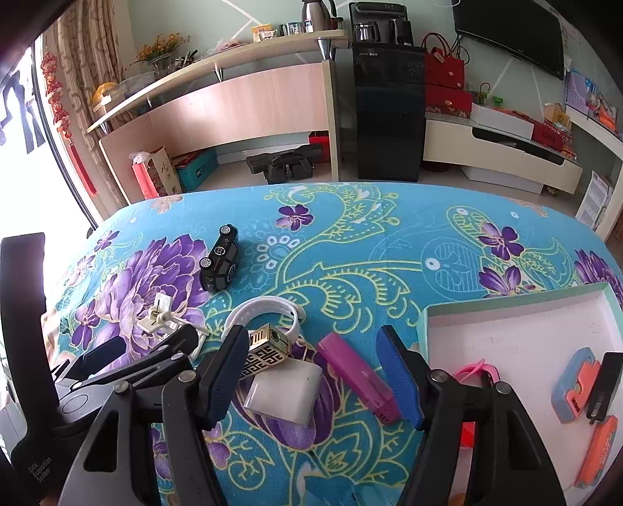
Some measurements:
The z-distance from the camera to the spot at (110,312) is 21.4 cm.
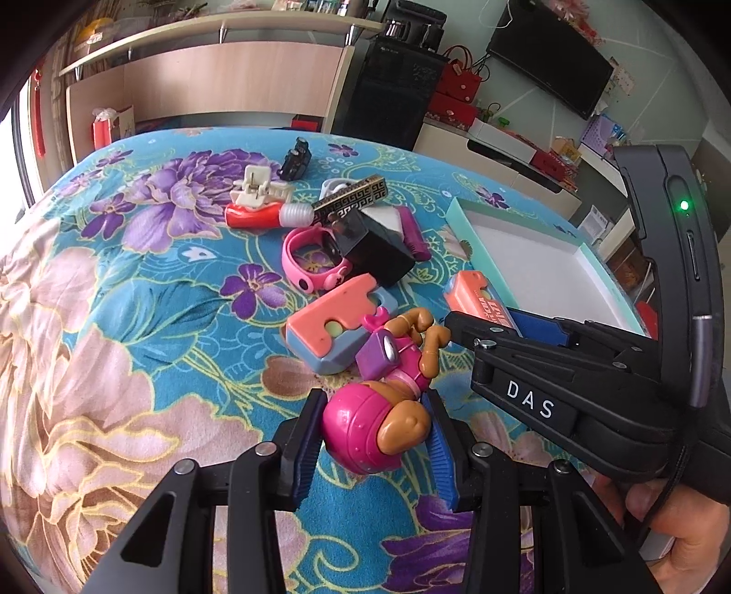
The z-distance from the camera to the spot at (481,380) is 9.9 cm.
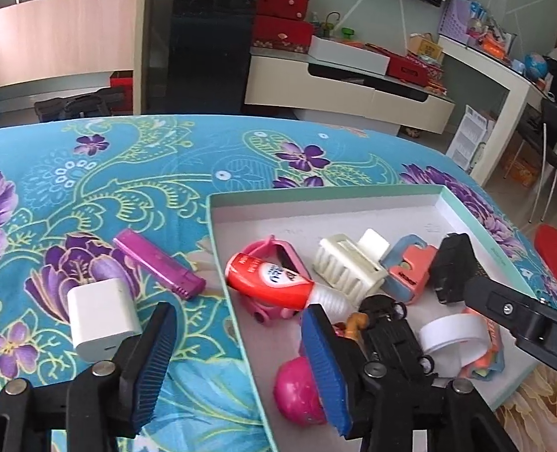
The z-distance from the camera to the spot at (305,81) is 128.7 cm.
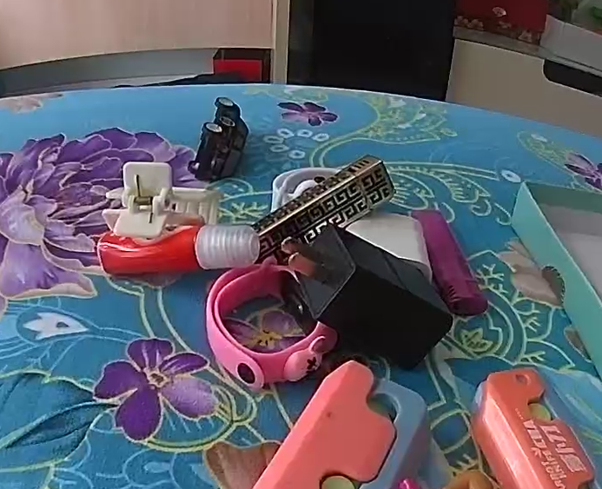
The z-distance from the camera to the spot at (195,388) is 18.9 cm.
